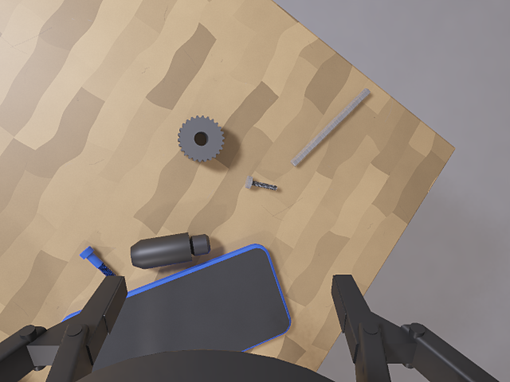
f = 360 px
Operator: In the left-right direction, how far is the gear @ (205, 129) from the fingers?
A. left by 2 cm
B. right by 2 cm
Robot: A
Operator: Relative to the gripper, where exactly is point (171, 141): left/right, above/below, ahead/behind?
A. left by 5 cm, up by 2 cm and forward by 14 cm
B. right by 5 cm, up by 2 cm and forward by 14 cm
Robot: A
Operator: Relative to the gripper, where exactly is the driver bit @ (330, 127): left/right, above/below, ahead/behind?
A. left by 7 cm, up by 2 cm and forward by 16 cm
B. right by 7 cm, up by 2 cm and forward by 16 cm
Robot: B
Operator: If the end effector should aim straight at the phone @ (201, 309), what in-plane move is needed?
A. right by 3 cm and down by 10 cm
B. left by 3 cm and down by 10 cm
C. right by 3 cm and up by 10 cm
D. left by 3 cm and up by 10 cm
Robot: B
